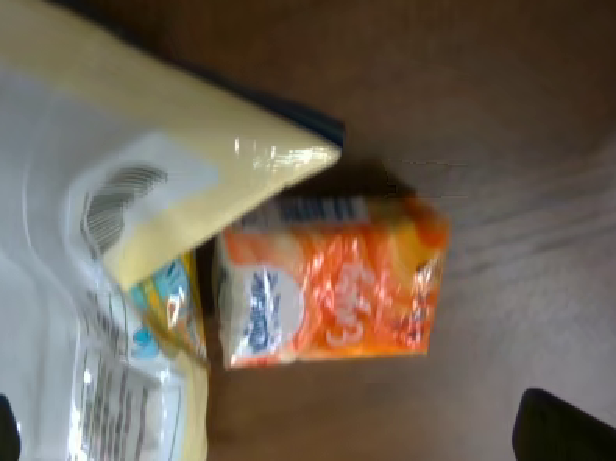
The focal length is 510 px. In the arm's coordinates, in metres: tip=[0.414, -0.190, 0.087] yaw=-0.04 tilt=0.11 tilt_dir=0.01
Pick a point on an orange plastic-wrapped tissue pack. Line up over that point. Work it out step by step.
Orange plastic-wrapped tissue pack: pixel (328, 262)
Going straight down, the gripper lands at: (242, 258)
Gap right in the picture ≈ 0.027 m
Gap up in the picture ≈ -0.003 m
Picture right, in the arm's axes = (cos(yaw), sin(yaw)) = (cos(-0.04), sin(-0.04)) = (0.999, -0.040)
Picture up, in the arm's axes = (-sin(yaw), cos(yaw)) = (0.040, 0.999)
Move = gap right · picture right + gap up · picture up = 0.027 · (0.999, -0.040) + (-0.003) · (0.040, 0.999) = (0.027, -0.004) m
New position = tip + move = (0.414, -0.190) + (0.027, -0.004) = (0.441, -0.194) m
Length of the move = √(0.027² + (-0.004)²) = 0.027 m
Lined up to begin with (within 0.02 m)? 0.027 ≥ 0.02, so no
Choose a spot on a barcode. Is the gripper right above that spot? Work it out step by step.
Barcode: pixel (134, 179)
Going straight down, the gripper lands at: (242, 258)
Gap right in the picture ≈ -0.024 m
Gap up in the picture ≈ 0.035 m
Picture right, in the arm's axes = (cos(yaw), sin(yaw)) = (cos(-0.04), sin(-0.04)) = (0.999, -0.040)
Picture up, in the arm's axes = (-sin(yaw), cos(yaw)) = (0.040, 0.999)
Move = gap right · picture right + gap up · picture up = -0.024 · (0.999, -0.040) + 0.035 · (0.040, 0.999) = (-0.023, 0.036) m
New position = tip + move = (0.414, -0.190) + (-0.023, 0.036) = (0.391, -0.154) m
Length of the move = √((-0.023)² + 0.036²) = 0.043 m
Lined up (within 0.02 m)? 0.043 ≥ 0.02, so no
